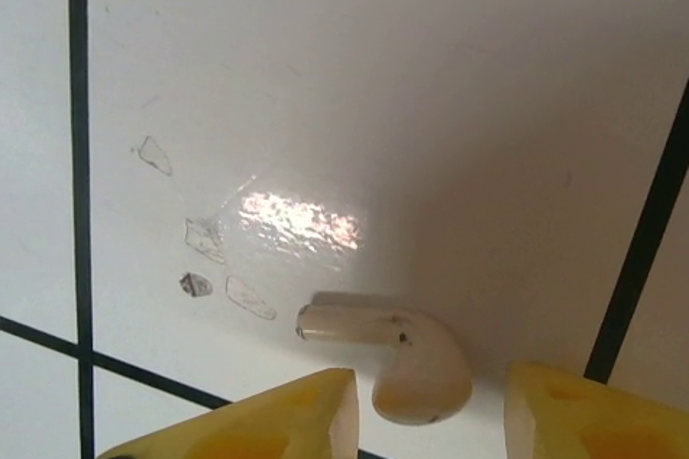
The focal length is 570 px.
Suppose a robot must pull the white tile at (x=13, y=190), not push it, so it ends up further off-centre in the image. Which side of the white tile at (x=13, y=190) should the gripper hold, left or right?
left
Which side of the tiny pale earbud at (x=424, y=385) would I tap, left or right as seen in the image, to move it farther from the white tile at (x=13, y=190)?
left
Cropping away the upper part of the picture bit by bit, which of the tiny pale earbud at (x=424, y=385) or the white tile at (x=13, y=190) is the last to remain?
the tiny pale earbud
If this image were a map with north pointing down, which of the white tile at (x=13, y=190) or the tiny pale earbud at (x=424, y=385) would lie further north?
the tiny pale earbud
